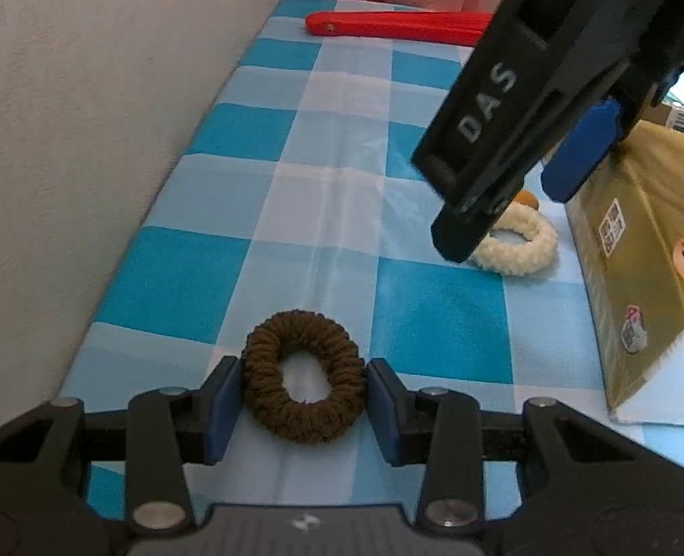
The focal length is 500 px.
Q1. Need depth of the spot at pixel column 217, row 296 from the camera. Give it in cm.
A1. 19.4

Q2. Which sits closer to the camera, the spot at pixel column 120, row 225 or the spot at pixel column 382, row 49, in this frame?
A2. spot at pixel column 120, row 225

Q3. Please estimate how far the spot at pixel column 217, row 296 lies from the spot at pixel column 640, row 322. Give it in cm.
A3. 16.2

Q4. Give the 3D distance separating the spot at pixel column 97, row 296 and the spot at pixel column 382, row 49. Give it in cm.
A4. 29.5

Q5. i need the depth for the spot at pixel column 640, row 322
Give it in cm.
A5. 15.4

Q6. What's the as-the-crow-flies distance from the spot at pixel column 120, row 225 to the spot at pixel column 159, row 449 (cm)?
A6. 14.8

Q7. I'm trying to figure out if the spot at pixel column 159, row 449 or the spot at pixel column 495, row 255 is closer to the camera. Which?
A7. spot at pixel column 159, row 449

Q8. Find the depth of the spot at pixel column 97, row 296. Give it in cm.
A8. 18.6

